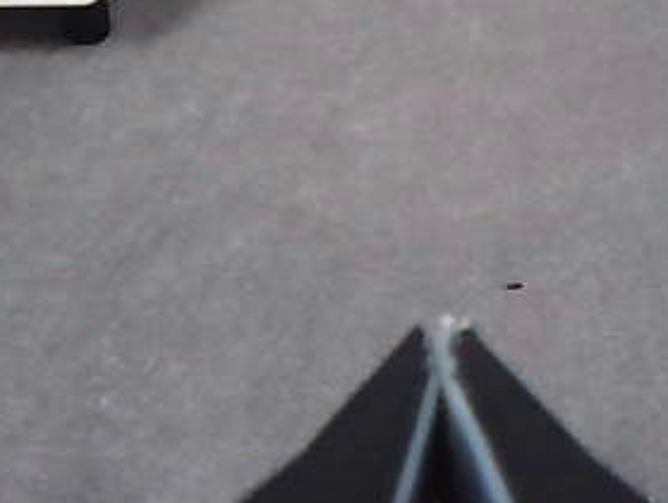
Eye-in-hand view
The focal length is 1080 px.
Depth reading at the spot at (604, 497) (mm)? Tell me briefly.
Around 90 mm.

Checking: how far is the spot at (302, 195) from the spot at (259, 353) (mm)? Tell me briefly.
About 72 mm apart.

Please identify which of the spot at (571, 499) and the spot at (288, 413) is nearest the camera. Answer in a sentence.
The spot at (571, 499) is nearer the lens.

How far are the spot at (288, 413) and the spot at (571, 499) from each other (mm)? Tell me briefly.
Approximately 200 mm.

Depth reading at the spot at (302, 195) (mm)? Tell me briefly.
Around 356 mm.

